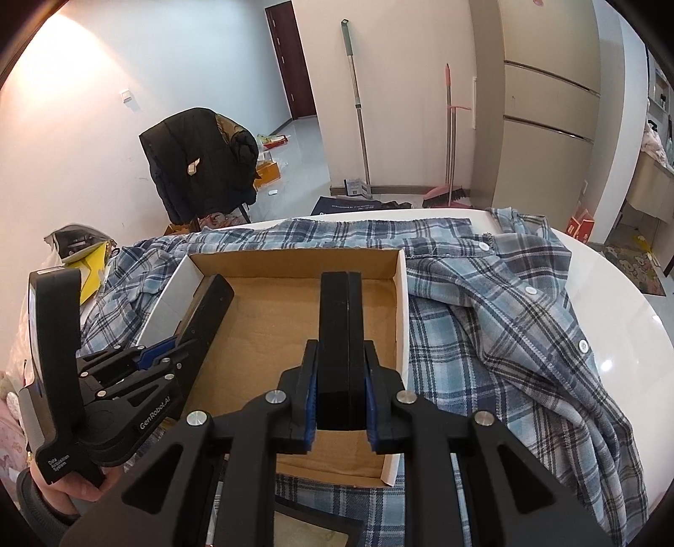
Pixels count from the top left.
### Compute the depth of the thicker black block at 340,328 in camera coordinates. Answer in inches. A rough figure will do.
approx. 4 inches

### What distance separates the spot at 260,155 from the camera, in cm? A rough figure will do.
approx. 202 centimeters

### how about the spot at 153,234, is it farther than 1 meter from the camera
yes

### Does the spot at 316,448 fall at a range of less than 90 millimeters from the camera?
no

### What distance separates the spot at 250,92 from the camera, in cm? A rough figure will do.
approx. 249 centimeters

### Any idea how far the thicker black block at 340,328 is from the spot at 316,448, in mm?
approx. 112 millimeters

